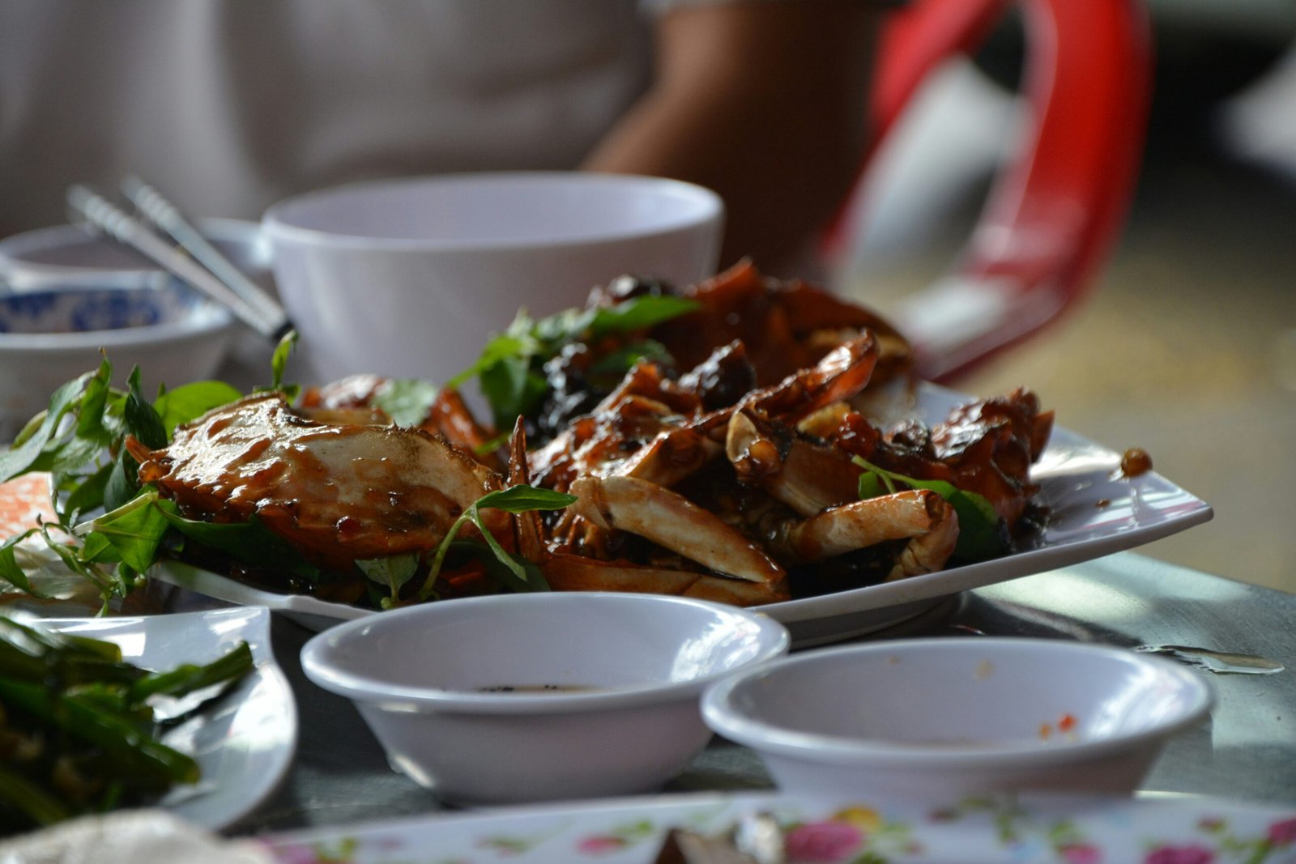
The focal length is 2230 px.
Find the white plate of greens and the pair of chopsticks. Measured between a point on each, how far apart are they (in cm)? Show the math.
White plate of greens: pixel (222, 725), depth ≈ 43.4 cm
Pair of chopsticks: pixel (181, 255), depth ≈ 78.9 cm
Offset in the image plane ≈ 14.5 cm
Depth offset = 78.9 - 43.4 = 35.5 cm
Straight-line distance = √(offset in the image plane² + depth offset²) = √(14.5² + 35.5²) = 38.3 cm
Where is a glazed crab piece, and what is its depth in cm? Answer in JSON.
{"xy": [321, 479], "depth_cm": 49.9}
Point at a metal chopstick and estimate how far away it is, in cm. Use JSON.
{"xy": [174, 261], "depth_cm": 77.6}
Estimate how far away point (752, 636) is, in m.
0.449
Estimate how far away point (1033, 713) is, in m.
0.431
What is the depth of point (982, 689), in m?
0.435
